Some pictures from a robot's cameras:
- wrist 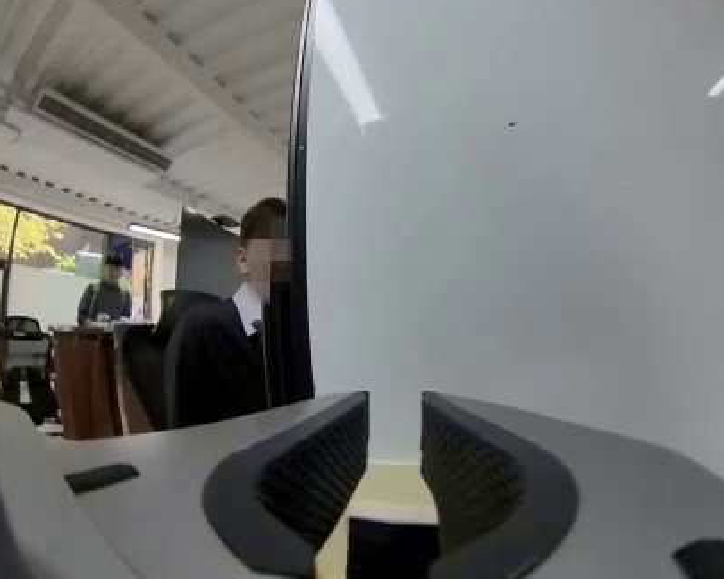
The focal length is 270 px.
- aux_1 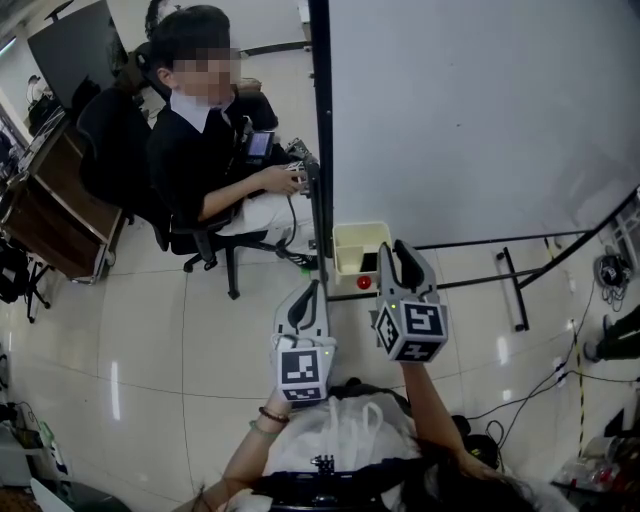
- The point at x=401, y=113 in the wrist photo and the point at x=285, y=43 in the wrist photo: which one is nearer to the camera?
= point at x=401, y=113 in the wrist photo
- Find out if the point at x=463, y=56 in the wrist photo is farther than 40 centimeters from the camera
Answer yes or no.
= No
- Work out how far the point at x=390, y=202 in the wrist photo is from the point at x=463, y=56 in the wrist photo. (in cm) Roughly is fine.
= 17
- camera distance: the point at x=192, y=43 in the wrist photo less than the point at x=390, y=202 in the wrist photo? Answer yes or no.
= No
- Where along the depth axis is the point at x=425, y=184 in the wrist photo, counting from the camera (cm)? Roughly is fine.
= 20
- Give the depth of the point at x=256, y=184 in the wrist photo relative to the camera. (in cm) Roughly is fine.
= 273
